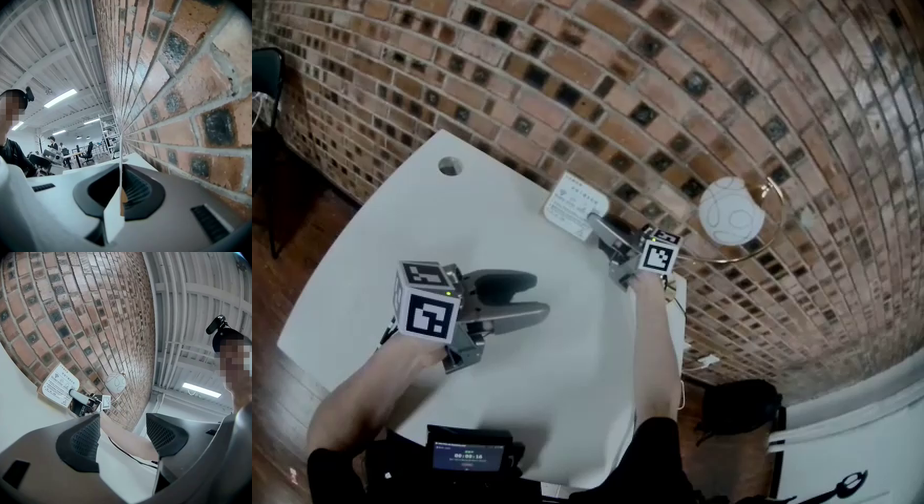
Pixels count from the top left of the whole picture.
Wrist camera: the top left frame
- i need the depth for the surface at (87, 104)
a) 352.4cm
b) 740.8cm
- a
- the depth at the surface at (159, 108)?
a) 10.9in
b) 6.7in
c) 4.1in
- b
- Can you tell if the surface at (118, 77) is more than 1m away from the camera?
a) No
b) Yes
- a
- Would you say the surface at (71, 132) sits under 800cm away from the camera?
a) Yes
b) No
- a
